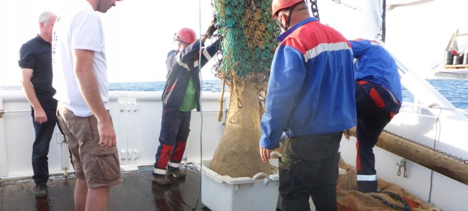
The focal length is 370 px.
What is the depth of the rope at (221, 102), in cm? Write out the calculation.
Edge pixels: (223, 77), (219, 121)
Actual size ≈ 37.9 cm
Apparent size = √((223 - 219)² + (121 - 77)²) = 44 px
Distance = focal length · actual size / apparent size = 370 · 37.9 / 44 = 318.7 cm
